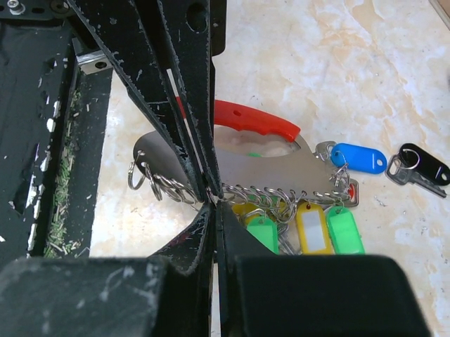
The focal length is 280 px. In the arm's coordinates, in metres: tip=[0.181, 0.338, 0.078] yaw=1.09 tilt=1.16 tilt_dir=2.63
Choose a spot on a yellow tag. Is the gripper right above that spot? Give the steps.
Yellow tag: pixel (311, 221)
Going straight down, the gripper lands at: (213, 221)
Error right in the image ≈ 0.075 m
Error up in the image ≈ -0.001 m
Image right, in the arm's axes = (cos(yaw), sin(yaw)) = (cos(1.09), sin(1.09)) = (0.462, 0.887)
Image up, in the arm's axes = (-sin(yaw), cos(yaw)) = (-0.887, 0.462)
Move = error right · image right + error up · image up = 0.075 · (0.462, 0.887) + (-0.001) · (-0.887, 0.462) = (0.036, 0.066) m
Goal = tip + move = (0.181, 0.338) + (0.036, 0.066) = (0.217, 0.404) m
Length of the move = √(0.036² + 0.066²) = 0.075 m
Lined up (within 0.02 m)? 0.075 ≥ 0.02, so no
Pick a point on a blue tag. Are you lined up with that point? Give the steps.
Blue tag: pixel (364, 159)
Going straight down, the gripper lands at: (213, 221)
Error right in the image ≈ 0.121 m
Error up in the image ≈ 0.049 m
Image right, in the arm's axes = (cos(yaw), sin(yaw)) = (cos(1.09), sin(1.09)) = (0.462, 0.887)
Image up, in the arm's axes = (-sin(yaw), cos(yaw)) = (-0.887, 0.462)
Move = error right · image right + error up · image up = 0.121 · (0.462, 0.887) + 0.049 · (-0.887, 0.462) = (0.012, 0.130) m
Goal = tip + move = (0.181, 0.338) + (0.012, 0.130) = (0.193, 0.468) m
Length of the move = √(0.012² + 0.130²) = 0.131 m
Lined up (within 0.02 m)? 0.131 ≥ 0.02, so no
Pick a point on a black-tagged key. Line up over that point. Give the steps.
Black-tagged key: pixel (416, 158)
Going straight down, the gripper lands at: (213, 221)
Error right in the image ≈ 0.169 m
Error up in the image ≈ 0.052 m
Image right, in the arm's axes = (cos(yaw), sin(yaw)) = (cos(1.09), sin(1.09)) = (0.462, 0.887)
Image up, in the arm's axes = (-sin(yaw), cos(yaw)) = (-0.887, 0.462)
Move = error right · image right + error up · image up = 0.169 · (0.462, 0.887) + 0.052 · (-0.887, 0.462) = (0.032, 0.174) m
Goal = tip + move = (0.181, 0.338) + (0.032, 0.174) = (0.213, 0.512) m
Length of the move = √(0.032² + 0.174²) = 0.177 m
Already lined up (within 0.02 m)? 0.177 ≥ 0.02, so no
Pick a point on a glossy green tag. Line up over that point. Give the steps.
Glossy green tag: pixel (344, 234)
Going straight down, the gripper lands at: (213, 221)
Error right in the image ≈ 0.100 m
Error up in the image ≈ -0.011 m
Image right, in the arm's axes = (cos(yaw), sin(yaw)) = (cos(1.09), sin(1.09)) = (0.462, 0.887)
Image up, in the arm's axes = (-sin(yaw), cos(yaw)) = (-0.887, 0.462)
Move = error right · image right + error up · image up = 0.100 · (0.462, 0.887) + (-0.011) · (-0.887, 0.462) = (0.056, 0.084) m
Goal = tip + move = (0.181, 0.338) + (0.056, 0.084) = (0.237, 0.422) m
Length of the move = √(0.056² + 0.084²) = 0.101 m
Already lined up (within 0.02 m)? 0.101 ≥ 0.02, so no
